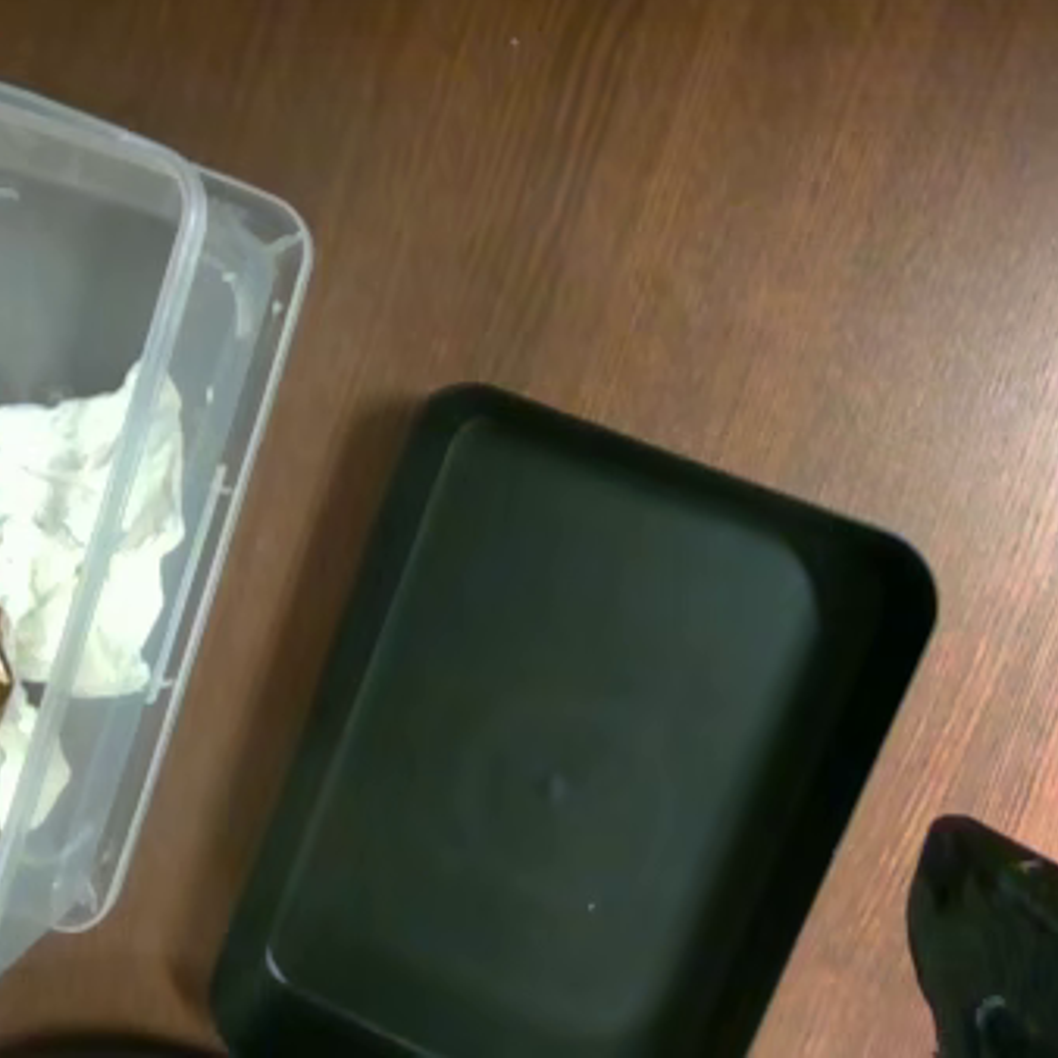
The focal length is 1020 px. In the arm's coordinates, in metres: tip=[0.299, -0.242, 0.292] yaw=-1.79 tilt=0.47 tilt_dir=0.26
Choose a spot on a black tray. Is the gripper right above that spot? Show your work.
Black tray: pixel (633, 633)
Spot straight below the gripper: (605, 575)
Gap right in the image ≈ 0.011 m
Gap up in the image ≈ -0.021 m
Image right, in the arm's axes = (cos(yaw), sin(yaw)) = (cos(-1.79), sin(-1.79)) = (-0.217, -0.976)
Image up, in the arm's axes = (-sin(yaw), cos(yaw)) = (0.976, -0.217)
Move = gap right · image right + gap up · image up = 0.011 · (-0.217, -0.976) + (-0.021) · (0.976, -0.217) = (-0.023, -0.006) m
Goal = tip + move = (0.299, -0.242) + (-0.023, -0.006) = (0.276, -0.248) m
Length of the move = √((-0.023)² + (-0.006)²) = 0.024 m
Lined up (within 0.02 m)? 0.024 ≥ 0.02, so no
